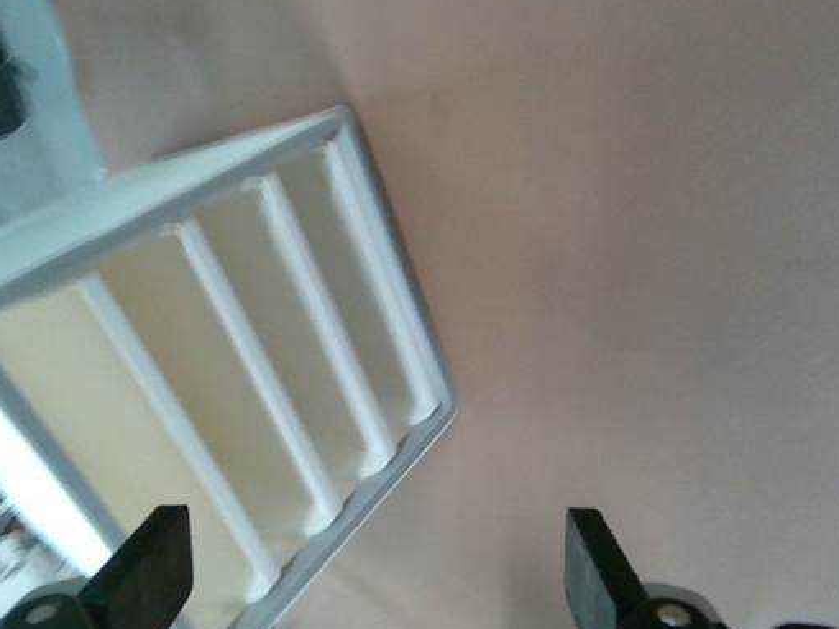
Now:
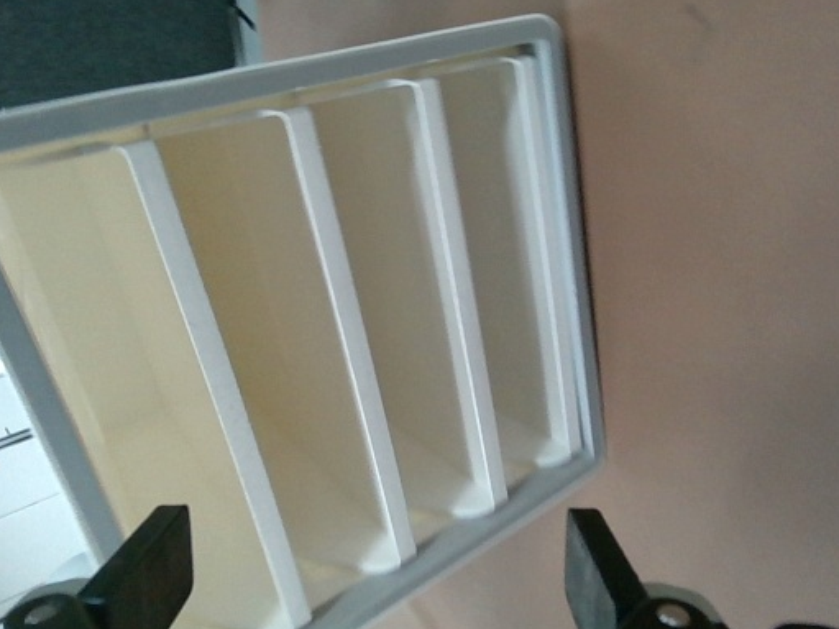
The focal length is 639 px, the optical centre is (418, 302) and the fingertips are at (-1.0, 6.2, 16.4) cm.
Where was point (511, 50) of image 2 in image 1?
[324, 137]
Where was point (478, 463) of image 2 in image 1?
[369, 436]
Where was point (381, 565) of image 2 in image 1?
[319, 526]
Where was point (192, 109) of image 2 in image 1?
[117, 242]
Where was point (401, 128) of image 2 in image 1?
[259, 214]
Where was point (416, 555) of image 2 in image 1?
[341, 512]
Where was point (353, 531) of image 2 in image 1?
[293, 510]
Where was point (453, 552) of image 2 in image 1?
[367, 503]
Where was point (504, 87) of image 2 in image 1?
[322, 165]
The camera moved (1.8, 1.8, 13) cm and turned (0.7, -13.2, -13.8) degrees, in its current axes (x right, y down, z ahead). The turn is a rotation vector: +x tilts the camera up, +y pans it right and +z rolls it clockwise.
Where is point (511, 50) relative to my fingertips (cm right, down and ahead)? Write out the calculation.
In image 1: (324, 137)
Lens distortion: small
Corrected for the turn = (324, 137) rotated by (-0.7, 13.2, 13.8) degrees = (512, 145)
Disparity in y = 145 - 50 = 95 px
Pixels from centre = 145 - 302 = -157 px
Depth = (focal length × move down - pixels from centre × move ahead) / disparity = (639 × 1.8 - (-157) × 13) / 95 = (1150.2 - (-2041)) / 95 = 3191.2 / 95 = 33.6 cm
Right of the camera = (x - centre x) × depth / focal length = (511 - 418) × 33.6 / 639 = 4.9 cm
Down from the camera = (y - centre y) × depth / focal length = (50 - 302) × 33.6 / 639 = -13.3 cm
Offset = (right, down, depth) - fingertips = (4.9, -13.3, 33.6) - (-1.0, 6.2, 16.4) = (5.9, -19.5, 17.2) cm
Would closing now pinch that exact spot? no
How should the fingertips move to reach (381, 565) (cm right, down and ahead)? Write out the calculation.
In image 1: (319, 526)
Lens distortion: small
Corrected for the turn = (319, 526) rotated by (-0.7, 13.2, 13.8) degrees = (415, 518)
Disparity in y = 518 - 565 = -47 px
Pixels from centre = 518 - 302 = 216 px
Depth = (focal length × move down - pixels from centre × move ahead) / disparity = (639 × 1.8 - 216 × 13) / (-47) = (1150.2 - 2808) / (-47) = -1657.8 / (-47) = 35.3 cm
Right of the camera = (x - centre x) × depth / focal length = (381 - 418) × 35.3 / 639 = -2.0 cm
Down from the camera = (y - centre y) × depth / focal length = (565 - 302) × 35.3 / 639 = 14.5 cm
Offset = (right, down, depth) - fingertips = (-2.0, 14.5, 35.3) - (-1.0, 6.2, 16.4) = (-1.0, 8.3, 18.9) cm
Would closing now pinch that exact spot? no
